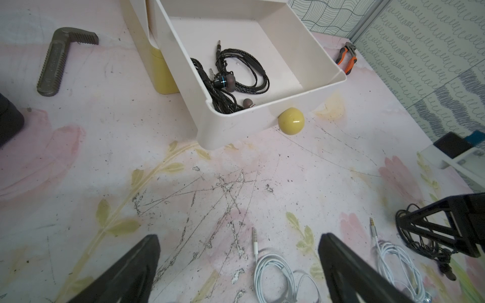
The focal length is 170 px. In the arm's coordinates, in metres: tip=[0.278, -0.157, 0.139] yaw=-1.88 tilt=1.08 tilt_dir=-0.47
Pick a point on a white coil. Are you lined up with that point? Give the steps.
White coil: at (273, 275)
Spot straight below the gripper: (208, 255)
Offset right in the picture ≈ 0.080 m
Offset up in the picture ≈ -0.018 m
Picture right, in the arm's axes = (cos(yaw), sin(yaw)) = (cos(-1.88), sin(-1.88)) = (-0.304, -0.953)
Picture up, in the arm's axes = (-sin(yaw), cos(yaw)) = (0.953, -0.304)
Move = offset right × picture right + offset up × picture up = 0.080 × (-0.304, -0.953) + (-0.018) × (0.953, -0.304) = (-0.041, -0.071) m
Goal = tip + move = (0.278, -0.157) + (-0.041, -0.071) = (0.237, -0.228) m
Length of the move = √((-0.041)² + (-0.071)²) = 0.082 m
Lined up (within 0.02 m)? 0.082 ≥ 0.02, so no
